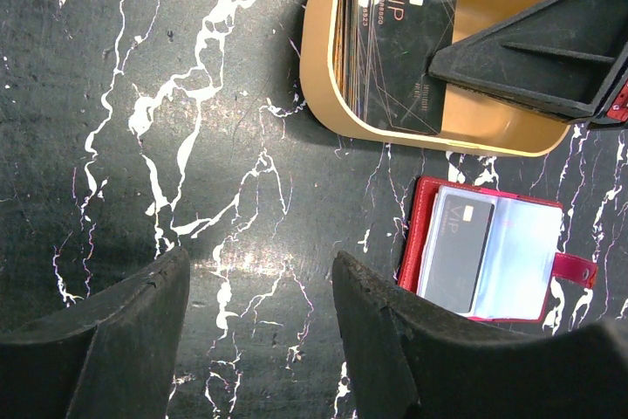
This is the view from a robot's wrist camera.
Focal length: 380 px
<question>Fingertips to the black VIP credit card at (463, 223), what's the distance?</question>
<answer>19.0 cm</answer>
<question>How distant is the tan tray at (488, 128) from the gripper fingertips?</question>
<answer>22.3 cm</answer>
<question>How far apart are the fingertips and the card holder at (512, 297)?</question>
<answer>25.6 cm</answer>
